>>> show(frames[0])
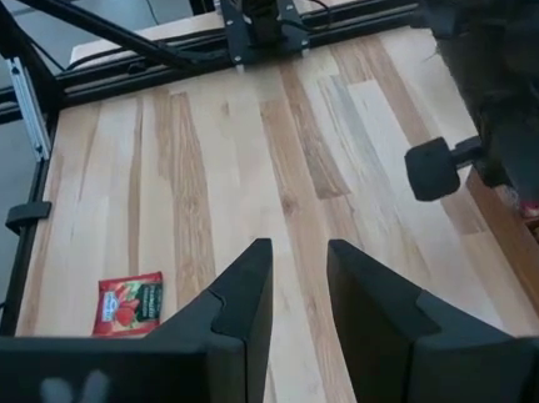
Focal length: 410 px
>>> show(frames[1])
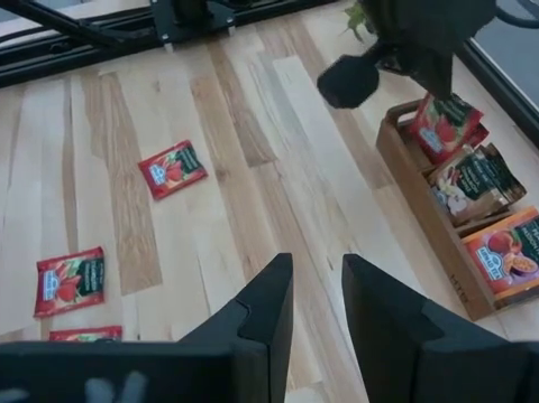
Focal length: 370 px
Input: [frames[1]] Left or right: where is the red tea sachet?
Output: Left.
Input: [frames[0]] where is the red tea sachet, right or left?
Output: Left.
